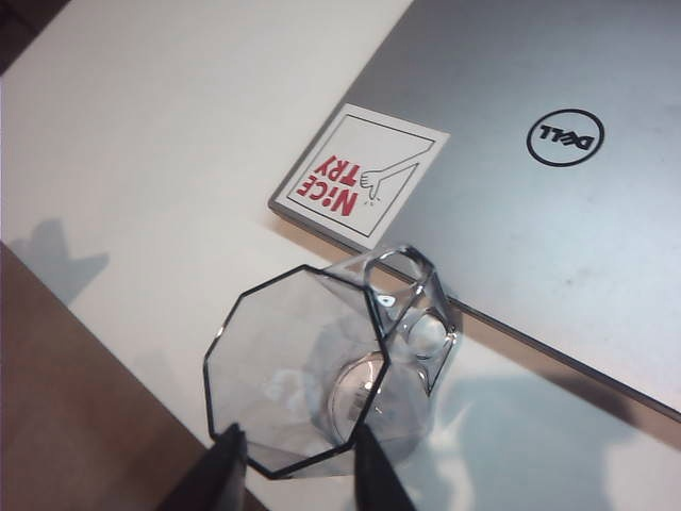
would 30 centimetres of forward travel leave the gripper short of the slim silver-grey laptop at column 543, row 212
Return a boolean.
false

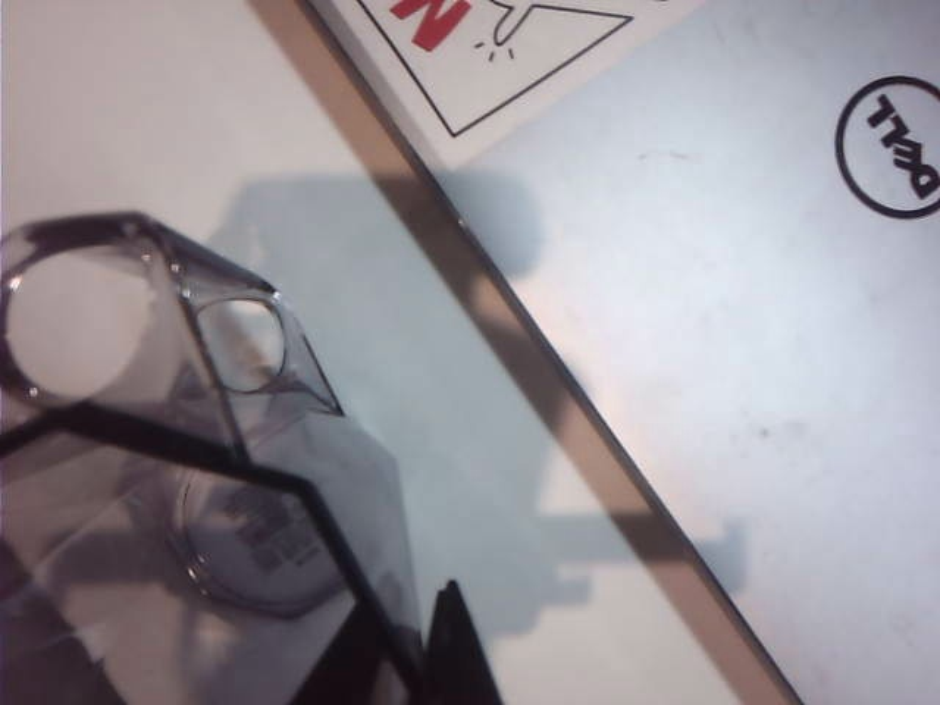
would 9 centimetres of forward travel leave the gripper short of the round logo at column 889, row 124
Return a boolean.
true

